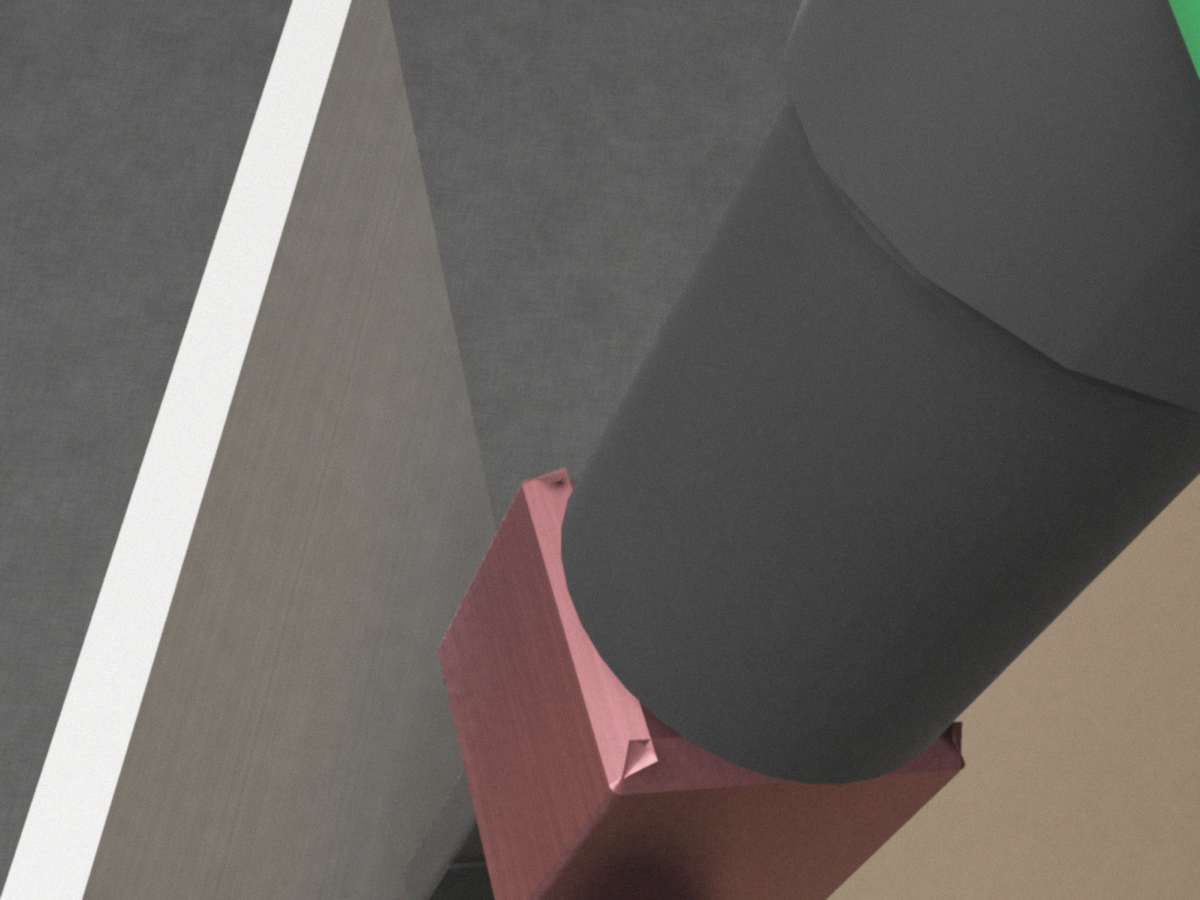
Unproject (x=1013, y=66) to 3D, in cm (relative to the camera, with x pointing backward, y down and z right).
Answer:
(-11.6, -3.0, 3.2)

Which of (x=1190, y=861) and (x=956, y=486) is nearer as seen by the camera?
(x=956, y=486)

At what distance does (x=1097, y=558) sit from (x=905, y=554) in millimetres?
22

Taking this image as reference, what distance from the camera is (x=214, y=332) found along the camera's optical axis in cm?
45.0

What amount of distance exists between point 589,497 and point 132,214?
1.73m

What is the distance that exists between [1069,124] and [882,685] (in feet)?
0.23

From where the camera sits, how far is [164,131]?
1.85m

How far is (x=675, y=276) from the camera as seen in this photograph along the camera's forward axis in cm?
172.3

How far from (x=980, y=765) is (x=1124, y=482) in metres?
0.54

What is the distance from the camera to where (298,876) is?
568 mm

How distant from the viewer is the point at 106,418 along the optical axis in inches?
65.05

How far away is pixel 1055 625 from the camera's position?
684 millimetres

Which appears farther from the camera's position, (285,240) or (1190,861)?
(1190,861)

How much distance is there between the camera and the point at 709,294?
0.516ft

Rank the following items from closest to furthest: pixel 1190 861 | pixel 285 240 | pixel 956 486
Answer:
pixel 956 486, pixel 285 240, pixel 1190 861

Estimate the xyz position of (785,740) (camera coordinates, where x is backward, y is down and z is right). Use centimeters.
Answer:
(-17.3, 3.4, 2.1)

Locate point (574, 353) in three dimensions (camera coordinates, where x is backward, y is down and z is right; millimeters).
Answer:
(-1676, -108, -29)

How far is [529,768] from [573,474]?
1401 millimetres

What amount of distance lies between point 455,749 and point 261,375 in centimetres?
47.3

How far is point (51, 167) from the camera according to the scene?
6.008ft

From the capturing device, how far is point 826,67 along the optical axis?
0.438 ft

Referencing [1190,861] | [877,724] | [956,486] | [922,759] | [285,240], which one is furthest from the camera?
[1190,861]
